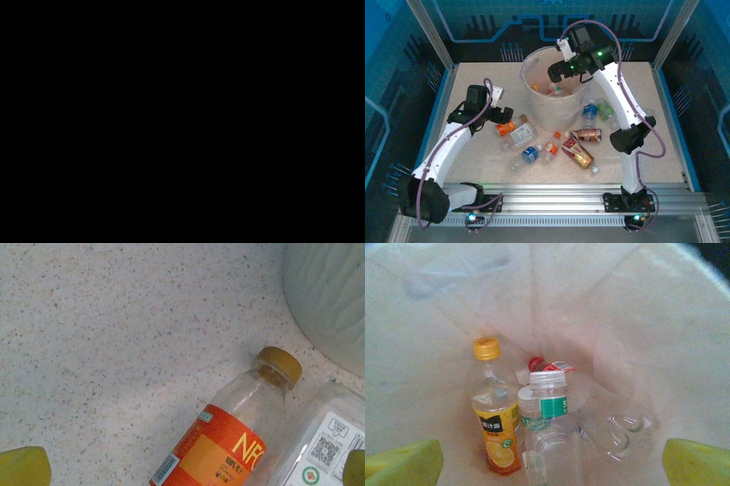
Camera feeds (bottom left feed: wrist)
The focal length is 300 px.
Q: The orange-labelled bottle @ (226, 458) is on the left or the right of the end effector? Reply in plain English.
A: Aligning the TCP with the orange-labelled bottle @ (226, 458) requires a shift to the right.
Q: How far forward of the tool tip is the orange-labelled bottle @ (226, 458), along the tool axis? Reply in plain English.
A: In the gripper's forward direction, the gap from the tips to the orange-labelled bottle @ (226, 458) measures 87 millimetres.
